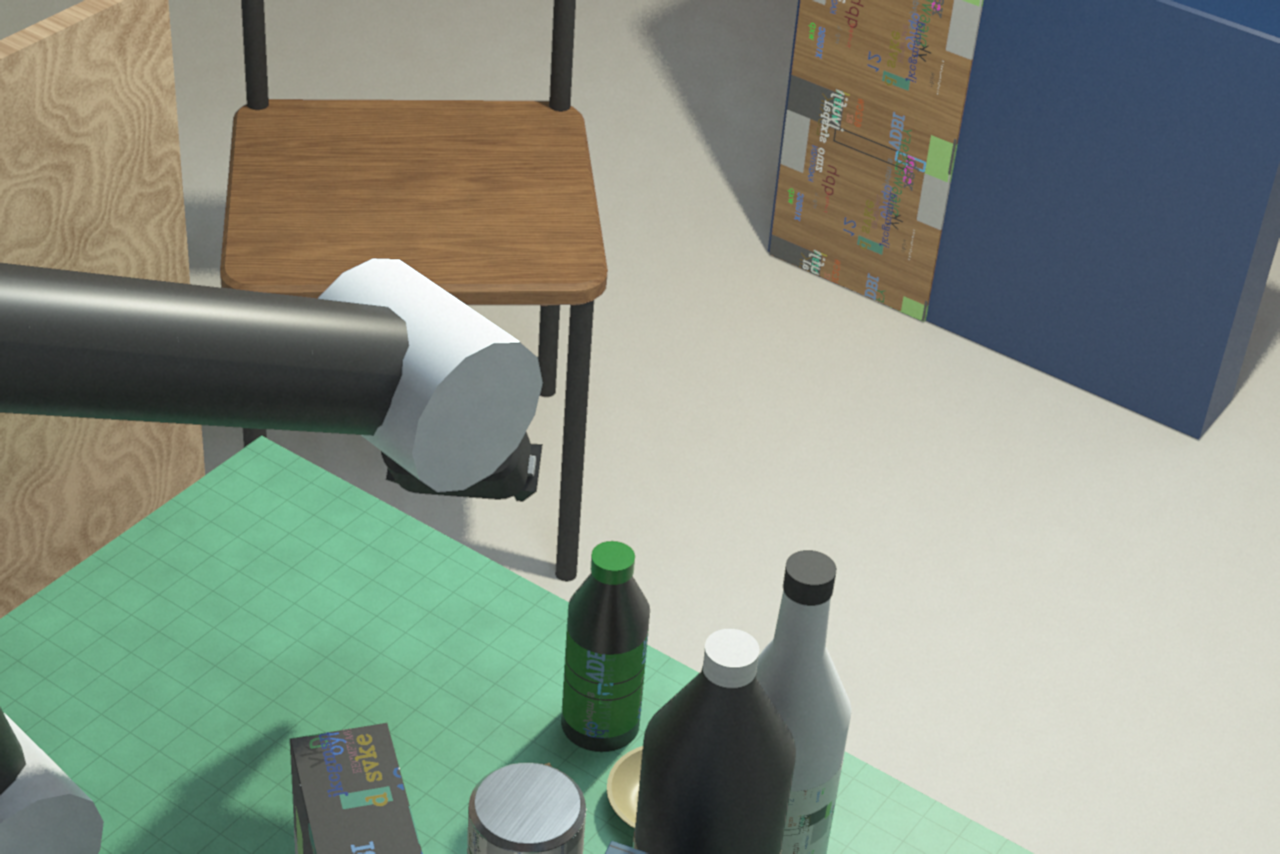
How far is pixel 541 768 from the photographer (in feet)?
4.55

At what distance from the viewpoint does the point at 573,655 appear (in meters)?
1.51

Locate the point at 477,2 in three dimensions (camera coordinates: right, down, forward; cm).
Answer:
(-29.5, -77.0, 395.0)

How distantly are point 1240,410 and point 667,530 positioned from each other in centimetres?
89.1

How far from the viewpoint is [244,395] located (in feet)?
3.90

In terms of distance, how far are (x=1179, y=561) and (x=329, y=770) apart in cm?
184.5

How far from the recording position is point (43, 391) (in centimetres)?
110.9

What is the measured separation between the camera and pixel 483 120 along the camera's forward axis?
2.74 m

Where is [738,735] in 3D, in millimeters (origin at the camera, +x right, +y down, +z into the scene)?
(55, 171, 1205)

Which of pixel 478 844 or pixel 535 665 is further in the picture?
pixel 535 665

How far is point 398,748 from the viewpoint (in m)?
1.54

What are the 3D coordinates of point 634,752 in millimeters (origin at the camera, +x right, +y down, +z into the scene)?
(-4, 229, 1529)

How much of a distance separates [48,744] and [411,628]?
0.28 metres

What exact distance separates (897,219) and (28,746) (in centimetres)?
206.3

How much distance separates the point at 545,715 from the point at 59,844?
15.35 inches

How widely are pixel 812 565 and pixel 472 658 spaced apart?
0.42 meters

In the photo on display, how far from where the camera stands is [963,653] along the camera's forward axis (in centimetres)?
270.2

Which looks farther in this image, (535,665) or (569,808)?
(535,665)

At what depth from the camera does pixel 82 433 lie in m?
1.74

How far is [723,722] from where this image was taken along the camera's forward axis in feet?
3.95

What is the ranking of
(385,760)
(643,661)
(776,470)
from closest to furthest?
1. (385,760)
2. (643,661)
3. (776,470)

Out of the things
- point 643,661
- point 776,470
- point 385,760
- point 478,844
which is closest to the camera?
point 385,760

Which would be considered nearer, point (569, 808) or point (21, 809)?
point (21, 809)
